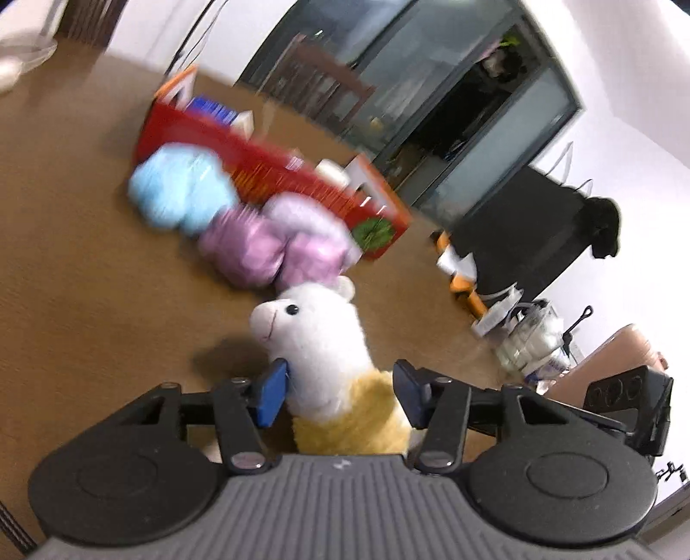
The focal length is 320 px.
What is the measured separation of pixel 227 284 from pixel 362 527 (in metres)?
0.213

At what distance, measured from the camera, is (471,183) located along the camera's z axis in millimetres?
2552

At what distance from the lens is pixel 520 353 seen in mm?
489

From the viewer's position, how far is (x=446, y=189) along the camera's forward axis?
8.459 feet

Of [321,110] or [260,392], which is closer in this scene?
[260,392]

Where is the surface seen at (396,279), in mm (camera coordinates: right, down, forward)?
(73, -14, 446)

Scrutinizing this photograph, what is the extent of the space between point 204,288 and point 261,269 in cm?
4.3

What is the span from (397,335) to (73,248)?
30.7 cm

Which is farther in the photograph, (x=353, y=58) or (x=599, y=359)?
(x=353, y=58)

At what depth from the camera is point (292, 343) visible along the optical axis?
16.2 centimetres

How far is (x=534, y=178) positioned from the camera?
0.665 meters

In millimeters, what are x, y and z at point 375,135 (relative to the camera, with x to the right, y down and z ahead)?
(232, -1113, 2149)

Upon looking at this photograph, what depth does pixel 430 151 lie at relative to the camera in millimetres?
2876

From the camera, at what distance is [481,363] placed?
1.471 ft

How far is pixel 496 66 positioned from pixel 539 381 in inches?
123.78

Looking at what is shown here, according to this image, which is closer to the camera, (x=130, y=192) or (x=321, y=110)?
(x=130, y=192)

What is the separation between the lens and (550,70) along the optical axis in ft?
5.953

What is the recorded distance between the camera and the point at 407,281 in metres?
0.465

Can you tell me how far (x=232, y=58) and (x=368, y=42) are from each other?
0.862 m

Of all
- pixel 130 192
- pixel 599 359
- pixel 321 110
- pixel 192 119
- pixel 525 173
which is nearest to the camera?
pixel 130 192

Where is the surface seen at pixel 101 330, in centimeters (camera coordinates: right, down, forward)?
(-13.3, 2.3, 13.9)

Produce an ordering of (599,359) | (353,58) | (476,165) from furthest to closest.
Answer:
(476,165)
(353,58)
(599,359)

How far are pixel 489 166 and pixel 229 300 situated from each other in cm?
279.8
